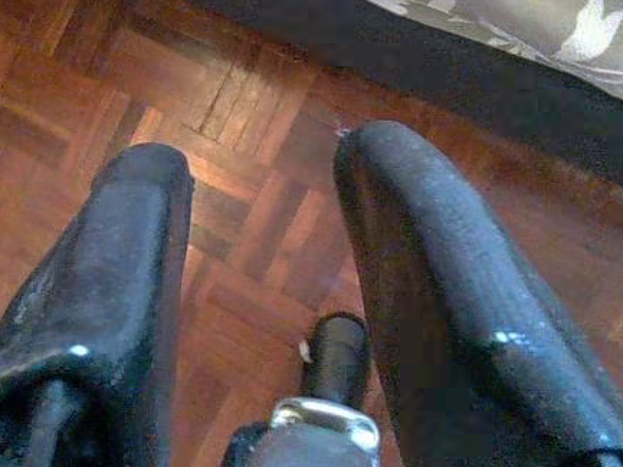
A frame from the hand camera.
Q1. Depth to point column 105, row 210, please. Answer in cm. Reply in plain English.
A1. Roughly 7 cm.

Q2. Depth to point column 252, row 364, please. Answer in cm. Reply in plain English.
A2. Roughly 71 cm.

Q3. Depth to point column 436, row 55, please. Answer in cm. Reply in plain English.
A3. Roughly 50 cm.

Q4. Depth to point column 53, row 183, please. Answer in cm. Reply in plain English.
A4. Roughly 74 cm.

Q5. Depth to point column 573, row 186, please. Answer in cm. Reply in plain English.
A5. Roughly 67 cm.

